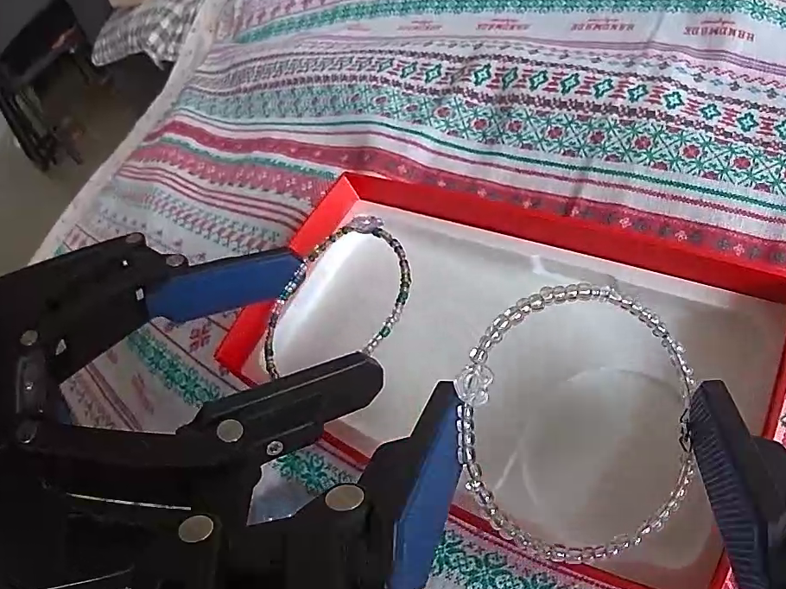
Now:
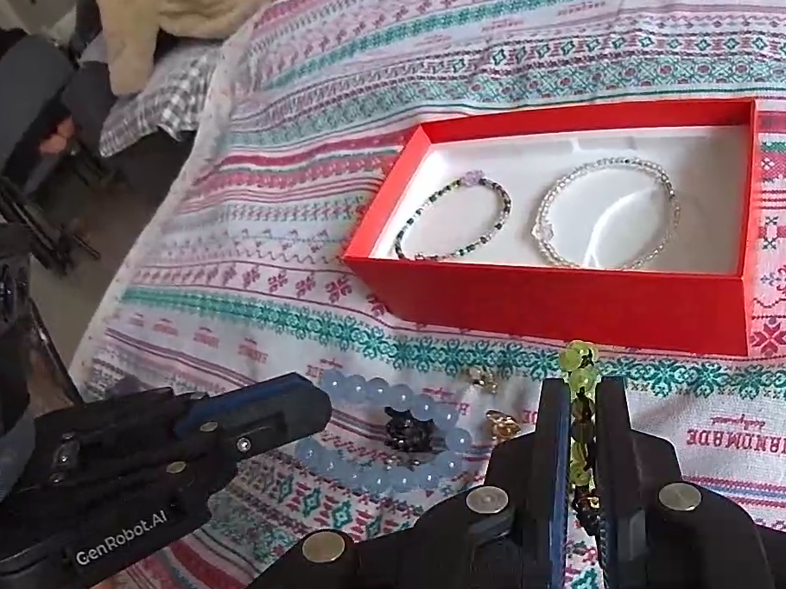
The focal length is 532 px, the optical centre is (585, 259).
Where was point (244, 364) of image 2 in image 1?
[133, 403]
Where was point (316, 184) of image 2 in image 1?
[242, 194]
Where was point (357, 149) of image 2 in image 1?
[294, 158]
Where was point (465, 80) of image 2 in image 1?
[435, 97]
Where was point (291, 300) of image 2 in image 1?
[183, 353]
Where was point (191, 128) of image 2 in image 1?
[171, 59]
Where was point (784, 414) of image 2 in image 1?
out of view
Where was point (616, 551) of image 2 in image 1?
on the gripper
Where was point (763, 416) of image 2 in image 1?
out of view
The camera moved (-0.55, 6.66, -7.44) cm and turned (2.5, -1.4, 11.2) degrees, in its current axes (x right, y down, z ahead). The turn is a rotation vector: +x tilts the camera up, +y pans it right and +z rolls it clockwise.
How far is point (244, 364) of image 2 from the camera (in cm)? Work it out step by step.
In image 1: (133, 403)
Lens distortion: too large to triangulate
Estimated depth ≈ 28.0 cm
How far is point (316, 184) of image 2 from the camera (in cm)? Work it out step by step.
In image 1: (242, 194)
Lens distortion: too large to triangulate
Estimated depth ≈ 34.6 cm
